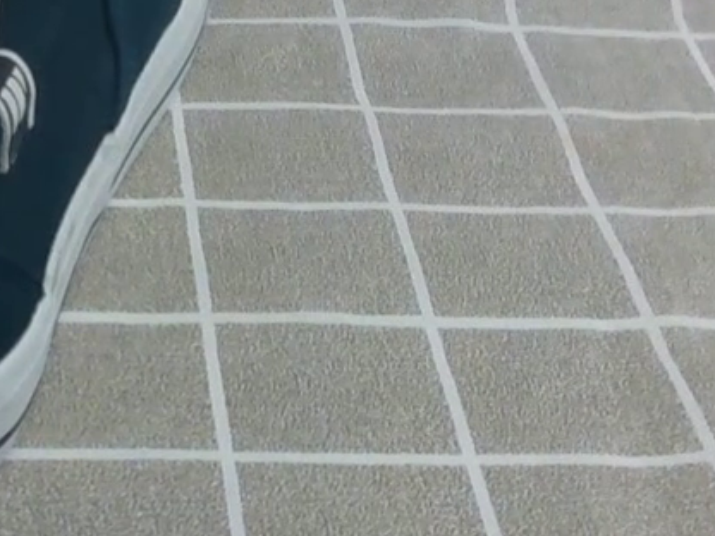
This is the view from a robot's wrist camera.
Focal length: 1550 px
Please report the distance between the lens and the spot at (x=458, y=138).
A) 76.2 in
B) 16.2 in
C) 35.1 in
D) 7.4 in

B

Please report the distance between the lens and the spot at (x=413, y=502).
A) 12.1 in
B) 26.2 in
C) 5.6 in

A

Please report the distance between the lens and the spot at (x=686, y=93).
A) 17.5 in
B) 26.8 in

A

Please report the distance between the lens and the spot at (x=203, y=205).
A) 14.6 in
B) 9.7 in

A

Please report the distance between the lens and the spot at (x=336, y=14).
A) 8.7 in
B) 17.7 in

B

Please report the distance between the lens and the spot at (x=128, y=516).
A) 11.5 in
B) 22.0 in
C) 6.0 in

A

